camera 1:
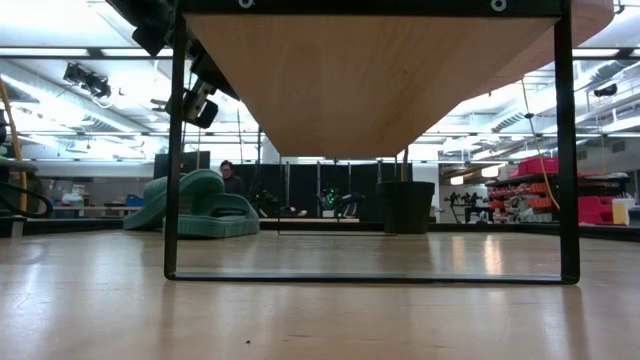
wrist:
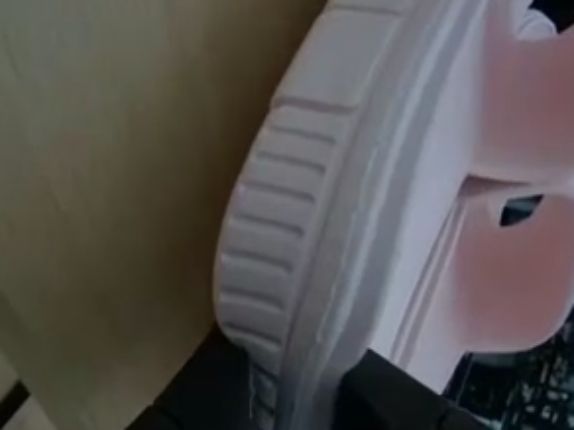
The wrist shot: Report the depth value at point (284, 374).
about 0.090 m
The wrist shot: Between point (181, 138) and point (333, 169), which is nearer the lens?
point (333, 169)
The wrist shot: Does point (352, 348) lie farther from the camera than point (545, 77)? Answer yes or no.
no
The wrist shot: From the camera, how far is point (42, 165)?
about 0.086 m
